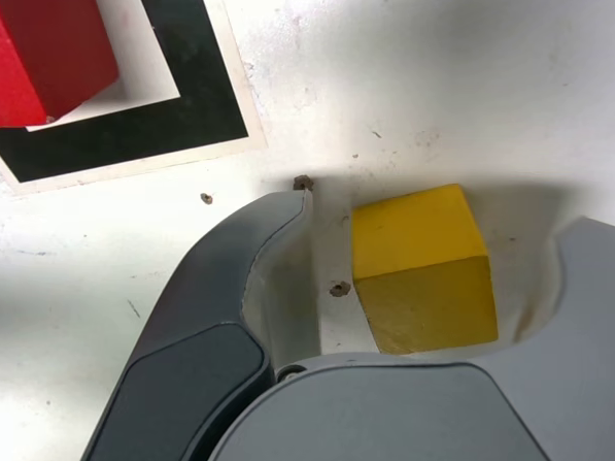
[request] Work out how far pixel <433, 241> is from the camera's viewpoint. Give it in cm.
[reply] Around 12.5 cm
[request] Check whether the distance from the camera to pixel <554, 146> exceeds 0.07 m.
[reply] Yes
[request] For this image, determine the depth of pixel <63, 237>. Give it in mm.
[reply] Around 176 mm
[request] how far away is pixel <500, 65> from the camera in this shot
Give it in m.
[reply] Around 0.122 m
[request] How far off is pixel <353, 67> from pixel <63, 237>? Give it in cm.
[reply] Around 14.3 cm
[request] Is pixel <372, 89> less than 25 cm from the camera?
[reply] Yes
